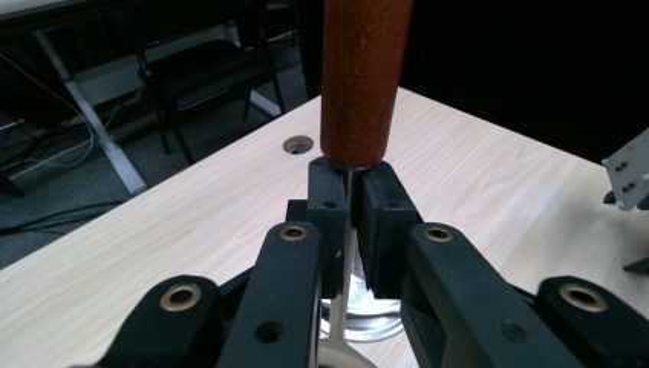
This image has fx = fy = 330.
The handle at pixel (360, 75) appears at a camera distance of 3.3 in.
The spot at (294, 85) appears at a camera distance of 79.9 in.
The spot at (525, 247) appears at a camera distance of 14.6 in.
The spot at (143, 26) appears at a camera distance of 37.7 in.
